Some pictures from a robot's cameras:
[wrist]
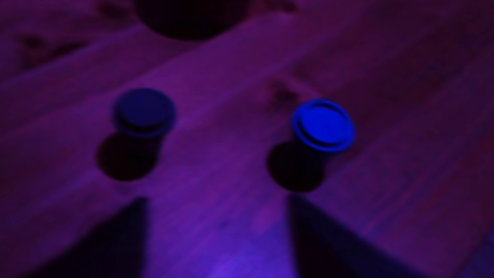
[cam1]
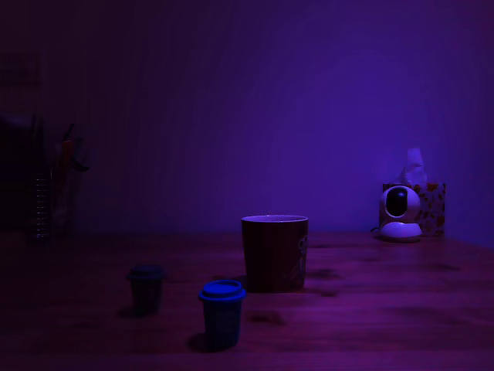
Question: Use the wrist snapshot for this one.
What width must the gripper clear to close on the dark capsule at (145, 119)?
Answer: approximately 0.035 m

